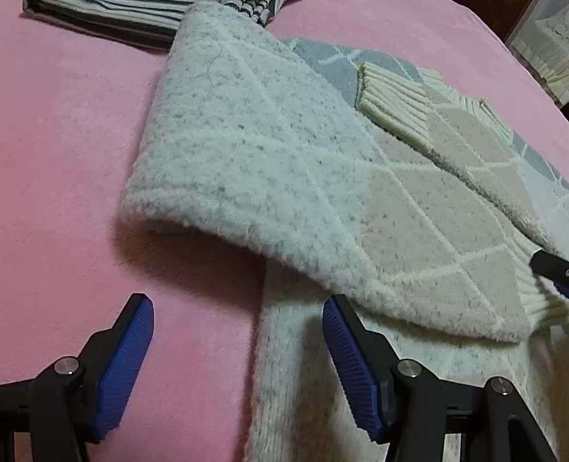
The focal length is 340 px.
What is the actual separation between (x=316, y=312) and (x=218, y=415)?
0.06 metres

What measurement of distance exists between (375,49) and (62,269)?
38.0cm

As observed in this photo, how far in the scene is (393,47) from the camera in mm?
372

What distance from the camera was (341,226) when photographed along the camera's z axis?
0.14m

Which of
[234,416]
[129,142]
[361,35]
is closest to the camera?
[234,416]

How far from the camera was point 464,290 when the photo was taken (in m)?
0.17

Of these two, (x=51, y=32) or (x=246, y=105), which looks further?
(x=51, y=32)

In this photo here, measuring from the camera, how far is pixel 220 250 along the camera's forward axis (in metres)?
0.14

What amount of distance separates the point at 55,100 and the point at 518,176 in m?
0.40

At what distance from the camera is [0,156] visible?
12.3cm

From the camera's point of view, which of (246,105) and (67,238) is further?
(246,105)

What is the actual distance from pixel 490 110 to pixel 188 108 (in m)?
0.40

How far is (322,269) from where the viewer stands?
12.9 cm

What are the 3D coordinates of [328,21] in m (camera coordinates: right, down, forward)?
(0.062, -0.251, 0.352)

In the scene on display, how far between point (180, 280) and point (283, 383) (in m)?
0.06

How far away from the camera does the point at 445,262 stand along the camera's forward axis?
17.0 centimetres

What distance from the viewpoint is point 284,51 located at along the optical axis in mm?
184

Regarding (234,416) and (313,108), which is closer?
(234,416)

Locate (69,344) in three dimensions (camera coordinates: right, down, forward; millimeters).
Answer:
(-77, 44, 101)

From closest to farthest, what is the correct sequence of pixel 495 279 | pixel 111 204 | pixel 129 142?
pixel 111 204 → pixel 129 142 → pixel 495 279

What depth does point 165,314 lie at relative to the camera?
12.2 centimetres

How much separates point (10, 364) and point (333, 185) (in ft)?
0.51

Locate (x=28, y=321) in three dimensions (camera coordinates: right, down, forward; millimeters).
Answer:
(-95, 37, 97)
